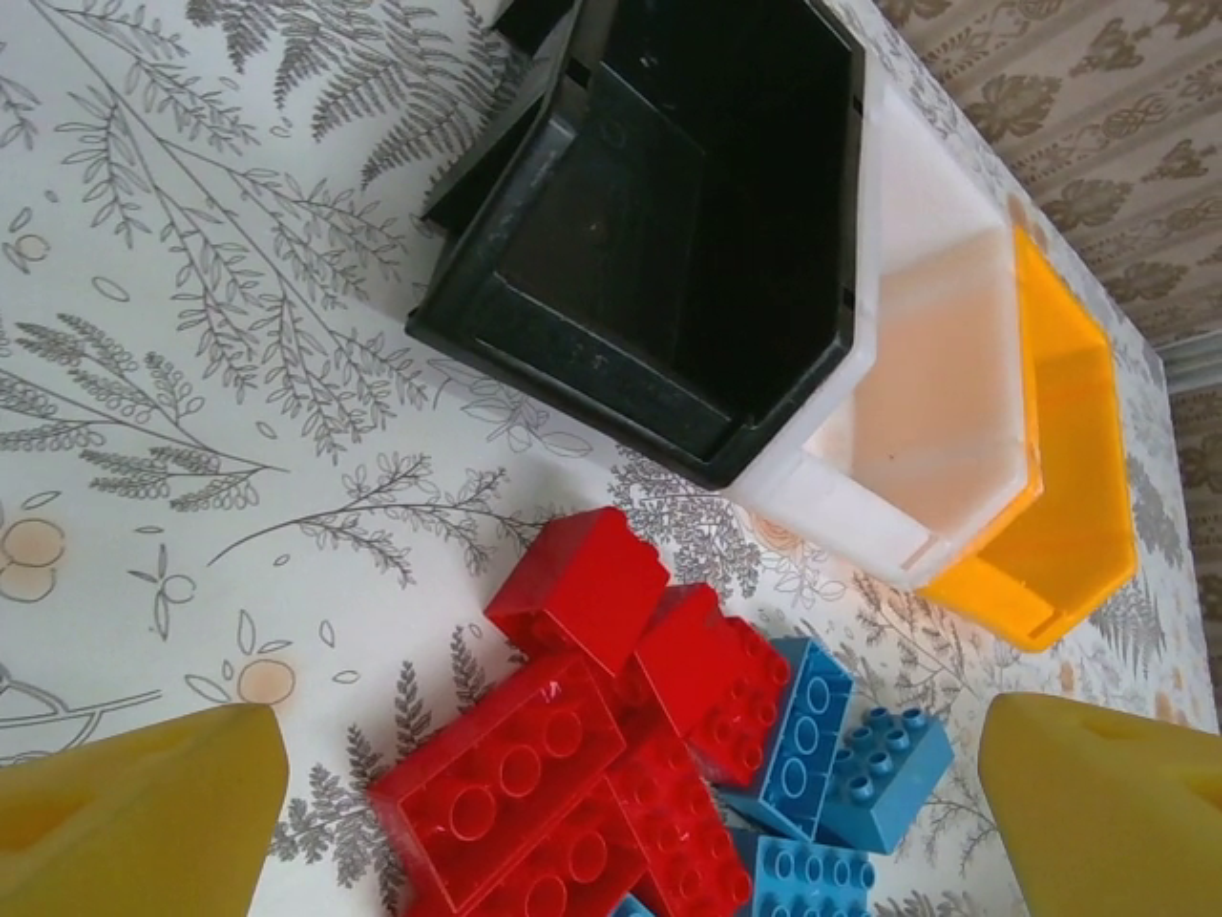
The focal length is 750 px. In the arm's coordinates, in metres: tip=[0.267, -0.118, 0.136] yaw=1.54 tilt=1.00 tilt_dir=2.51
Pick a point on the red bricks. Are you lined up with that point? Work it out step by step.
Red bricks: pixel (573, 765)
Spot straight below the gripper: (305, 720)
Error right in the image ≈ 0.067 m
Error up in the image ≈ -0.013 m
Image right, in the arm's axes = (cos(yaw), sin(yaw)) = (cos(1.54), sin(1.54)) = (0.031, 1.000)
Image up, in the arm's axes = (-sin(yaw), cos(yaw)) = (-1.000, 0.031)
Move = error right × image right + error up × image up = 0.067 × (0.031, 1.000) + (-0.013) × (-1.000, 0.031) = (0.015, 0.067) m
New position = tip + move = (0.267, -0.118) + (0.015, 0.067) = (0.282, -0.051) m
Distance to move = √(0.015² + 0.067²) = 0.069 m
Lined up (within 0.02 m)? 0.069 ≥ 0.02, so no
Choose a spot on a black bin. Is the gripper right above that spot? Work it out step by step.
Black bin: pixel (650, 230)
Spot straight below the gripper: (305, 720)
Error right in the image ≈ 0.112 m
Error up in the image ≈ 0.186 m
Image right, in the arm's axes = (cos(yaw), sin(yaw)) = (cos(1.54), sin(1.54)) = (0.031, 1.000)
Image up, in the arm's axes = (-sin(yaw), cos(yaw)) = (-1.000, 0.031)
Move = error right × image right + error up × image up = 0.112 × (0.031, 1.000) + 0.186 × (-1.000, 0.031) = (-0.183, 0.118) m
New position = tip + move = (0.267, -0.118) + (-0.183, 0.118) = (0.084, 0.000) m
Distance to move = √((-0.183)² + 0.118²) = 0.218 m
Lined up (within 0.02 m)? 0.218 ≥ 0.02, so no
